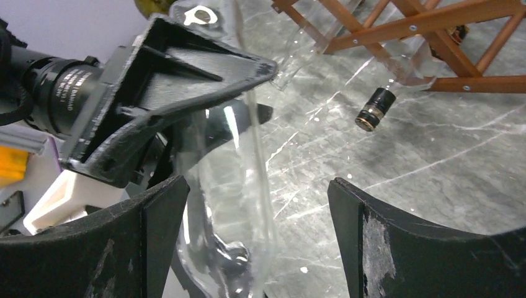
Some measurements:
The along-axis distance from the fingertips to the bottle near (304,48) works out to 33.7 cm.
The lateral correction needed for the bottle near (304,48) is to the right.
